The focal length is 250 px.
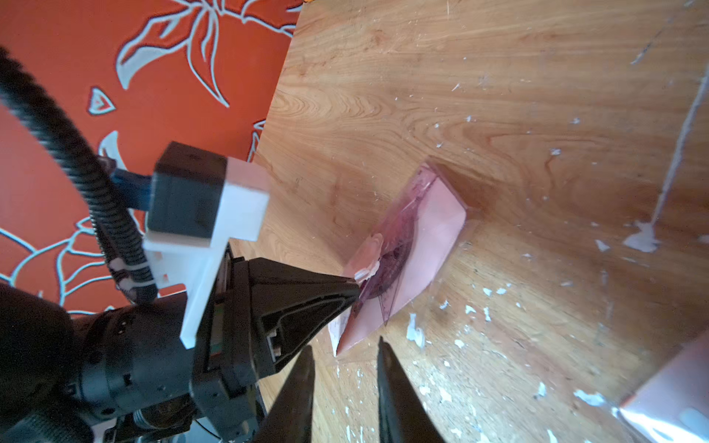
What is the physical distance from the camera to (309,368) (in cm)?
8.4

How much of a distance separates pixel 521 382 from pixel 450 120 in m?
0.176

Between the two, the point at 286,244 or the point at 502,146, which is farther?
the point at 286,244

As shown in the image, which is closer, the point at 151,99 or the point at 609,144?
the point at 609,144

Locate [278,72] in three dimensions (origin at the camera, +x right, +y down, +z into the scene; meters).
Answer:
(-0.154, -0.304, 0.563)

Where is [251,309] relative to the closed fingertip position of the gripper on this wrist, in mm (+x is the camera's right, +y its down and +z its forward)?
(-55, -1, 47)

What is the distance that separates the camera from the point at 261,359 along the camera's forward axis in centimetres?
15.5

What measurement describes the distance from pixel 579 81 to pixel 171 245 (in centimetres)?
23.5

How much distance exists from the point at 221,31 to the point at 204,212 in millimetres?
537

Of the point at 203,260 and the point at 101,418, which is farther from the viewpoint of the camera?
the point at 101,418

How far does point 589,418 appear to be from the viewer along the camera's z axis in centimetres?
12.1

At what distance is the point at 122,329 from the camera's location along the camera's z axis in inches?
5.41

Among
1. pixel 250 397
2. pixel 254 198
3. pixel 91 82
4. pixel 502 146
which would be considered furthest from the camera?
pixel 91 82

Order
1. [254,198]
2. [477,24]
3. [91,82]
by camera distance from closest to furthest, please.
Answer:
1. [254,198]
2. [477,24]
3. [91,82]

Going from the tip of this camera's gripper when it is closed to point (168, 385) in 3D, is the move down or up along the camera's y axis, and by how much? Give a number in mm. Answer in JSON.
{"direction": "down", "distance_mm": 37}

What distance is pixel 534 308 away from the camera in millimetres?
144

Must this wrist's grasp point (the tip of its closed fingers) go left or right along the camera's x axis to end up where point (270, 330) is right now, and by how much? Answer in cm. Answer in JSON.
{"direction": "left", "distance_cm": 4.6}

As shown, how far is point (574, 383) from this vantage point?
12.7 cm

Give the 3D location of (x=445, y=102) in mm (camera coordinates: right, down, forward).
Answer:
(85, -91, 214)

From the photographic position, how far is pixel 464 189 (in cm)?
18.7

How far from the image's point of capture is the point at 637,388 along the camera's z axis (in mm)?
112

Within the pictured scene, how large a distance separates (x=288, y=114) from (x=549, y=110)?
0.397m

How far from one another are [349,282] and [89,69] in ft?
1.797

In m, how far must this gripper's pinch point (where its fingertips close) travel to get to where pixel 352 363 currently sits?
0.161

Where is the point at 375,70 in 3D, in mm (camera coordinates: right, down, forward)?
(34, -160, 292)

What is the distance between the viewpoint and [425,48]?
24.2 cm

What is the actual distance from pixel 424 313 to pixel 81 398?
0.688 feet
